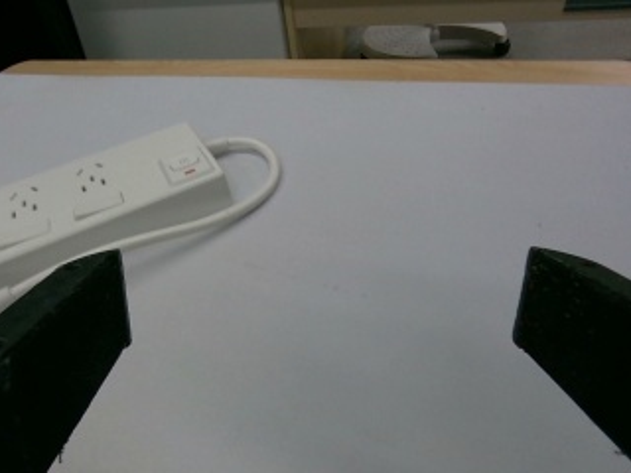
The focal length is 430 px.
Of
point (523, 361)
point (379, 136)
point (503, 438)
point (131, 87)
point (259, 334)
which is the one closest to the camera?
point (503, 438)

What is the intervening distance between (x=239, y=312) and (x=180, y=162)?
11.4 centimetres

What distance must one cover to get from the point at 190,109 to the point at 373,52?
150.3 cm

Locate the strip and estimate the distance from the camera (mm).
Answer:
[44, 223], 238 mm

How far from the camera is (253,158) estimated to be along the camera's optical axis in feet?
1.017

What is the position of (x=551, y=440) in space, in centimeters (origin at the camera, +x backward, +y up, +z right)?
(-15.5, -7.1, 8.2)

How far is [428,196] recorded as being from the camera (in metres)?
0.258

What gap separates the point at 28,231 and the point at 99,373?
0.662ft

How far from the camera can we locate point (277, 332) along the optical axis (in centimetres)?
19.8

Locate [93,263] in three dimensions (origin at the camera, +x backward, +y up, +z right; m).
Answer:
(-0.081, -0.005, -0.044)

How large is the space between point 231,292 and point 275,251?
35mm

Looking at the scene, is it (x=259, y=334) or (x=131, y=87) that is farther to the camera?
(x=131, y=87)

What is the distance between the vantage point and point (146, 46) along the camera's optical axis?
1.466m

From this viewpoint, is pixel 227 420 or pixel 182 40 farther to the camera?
pixel 182 40

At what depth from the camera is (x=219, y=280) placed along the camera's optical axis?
0.739ft

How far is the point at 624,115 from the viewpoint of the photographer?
300mm

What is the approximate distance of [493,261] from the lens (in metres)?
0.217

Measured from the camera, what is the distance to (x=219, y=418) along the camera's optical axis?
6.69 inches
